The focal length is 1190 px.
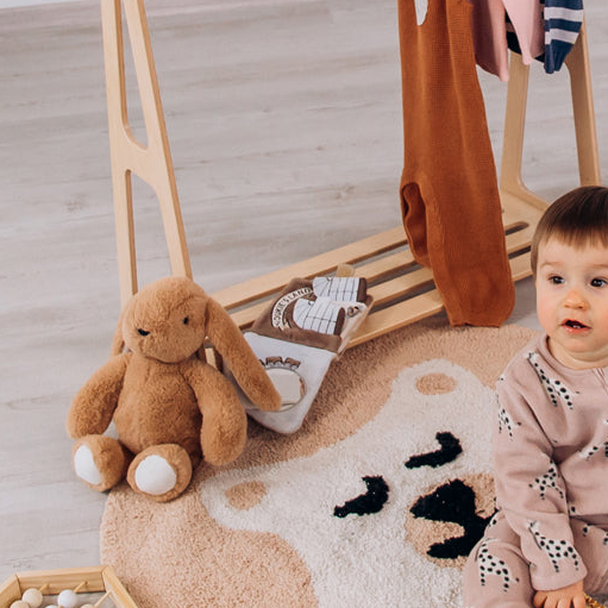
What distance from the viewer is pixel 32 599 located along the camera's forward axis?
5.09 feet

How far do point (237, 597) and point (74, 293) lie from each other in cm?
80

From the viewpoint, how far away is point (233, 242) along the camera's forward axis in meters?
2.26

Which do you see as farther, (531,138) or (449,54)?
(531,138)

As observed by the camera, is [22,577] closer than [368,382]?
Yes

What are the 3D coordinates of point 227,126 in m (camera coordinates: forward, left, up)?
(2.65, 0.17, 0.39)

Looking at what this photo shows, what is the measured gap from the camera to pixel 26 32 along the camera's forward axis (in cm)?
315

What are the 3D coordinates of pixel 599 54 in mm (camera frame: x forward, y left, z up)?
(2815, -716, 607)

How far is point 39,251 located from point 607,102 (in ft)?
4.15

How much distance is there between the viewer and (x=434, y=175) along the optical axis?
1886mm

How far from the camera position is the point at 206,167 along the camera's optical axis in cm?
251

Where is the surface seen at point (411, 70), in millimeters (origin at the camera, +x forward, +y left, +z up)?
(1860, -169, 369)

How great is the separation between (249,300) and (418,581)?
661mm

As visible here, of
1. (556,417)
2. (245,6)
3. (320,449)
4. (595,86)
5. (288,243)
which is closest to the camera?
(556,417)

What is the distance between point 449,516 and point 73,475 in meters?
0.55

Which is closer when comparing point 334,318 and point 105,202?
point 334,318

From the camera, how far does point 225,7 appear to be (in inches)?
125

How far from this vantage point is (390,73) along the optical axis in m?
2.80

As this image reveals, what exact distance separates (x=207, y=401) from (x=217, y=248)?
0.62 meters

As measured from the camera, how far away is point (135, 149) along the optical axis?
5.92 ft

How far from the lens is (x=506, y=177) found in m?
2.20

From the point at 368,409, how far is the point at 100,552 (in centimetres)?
45

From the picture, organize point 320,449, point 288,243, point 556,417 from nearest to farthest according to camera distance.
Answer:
point 556,417 < point 320,449 < point 288,243
